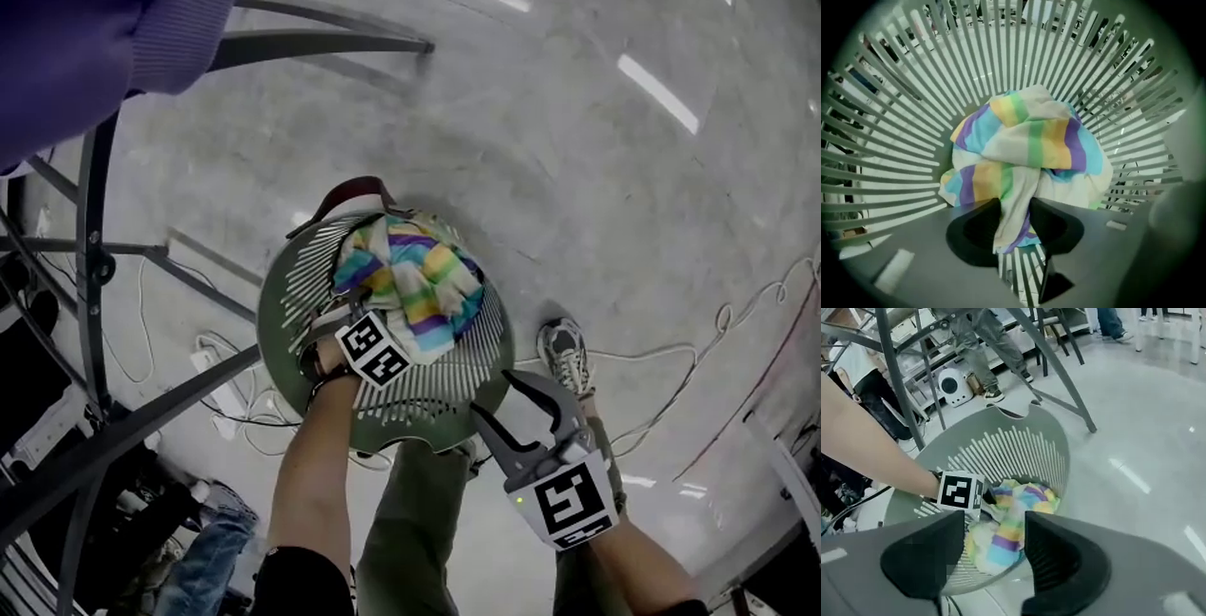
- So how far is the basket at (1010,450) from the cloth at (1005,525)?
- approximately 193 millimeters
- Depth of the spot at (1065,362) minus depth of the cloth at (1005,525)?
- approximately 822 millimeters
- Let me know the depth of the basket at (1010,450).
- approximately 390 millimeters
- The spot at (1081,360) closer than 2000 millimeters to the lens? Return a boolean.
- true
